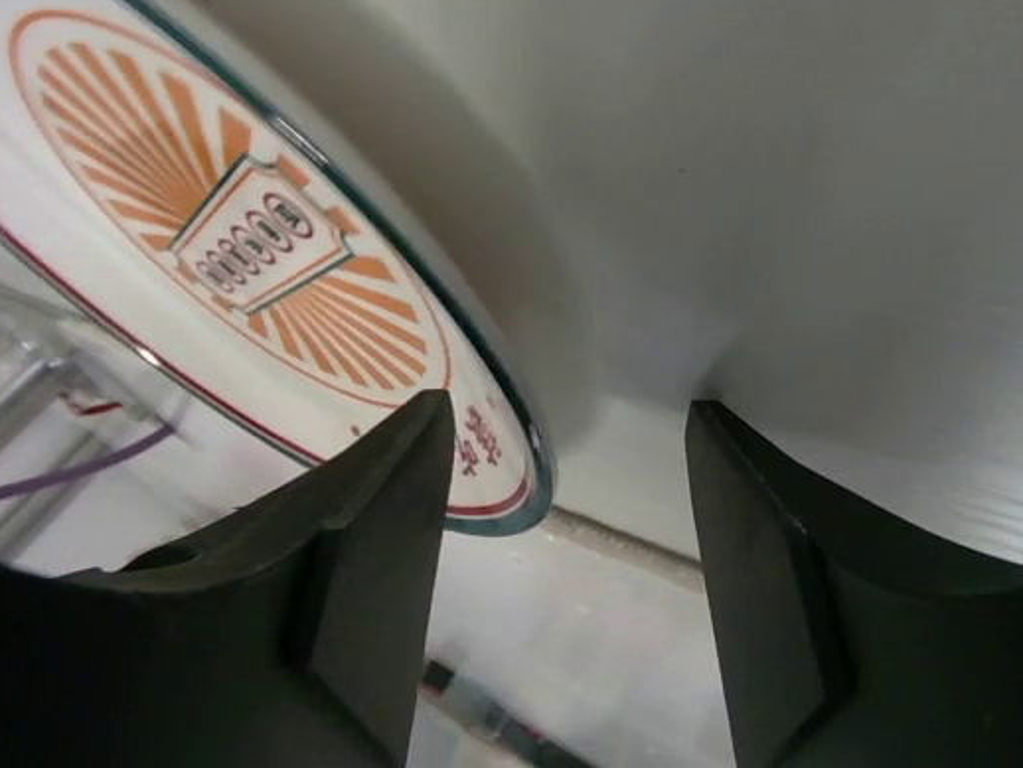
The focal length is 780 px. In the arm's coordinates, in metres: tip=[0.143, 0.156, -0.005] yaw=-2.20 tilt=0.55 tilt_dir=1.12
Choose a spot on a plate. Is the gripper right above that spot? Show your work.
Plate: at (133, 164)
Spot straight below the gripper: (564, 416)
Error right in the image ~ -0.111 m
Error up in the image ~ 0.012 m
Image right, in the arm's axes = (cos(yaw), sin(yaw)) = (cos(-2.20), sin(-2.20)) = (-0.589, -0.808)
Image up, in the arm's axes = (-sin(yaw), cos(yaw)) = (0.808, -0.589)
Move = error right * image right + error up * image up = -0.111 * (-0.589, -0.808) + 0.012 * (0.808, -0.589) = (0.075, 0.083) m
New position = tip + move = (0.143, 0.156) + (0.075, 0.083) = (0.218, 0.239) m
Length of the move = sqrt(0.075**2 + 0.083**2) = 0.112 m
Lined up (within 0.02 m)? 0.112 >= 0.02, so no
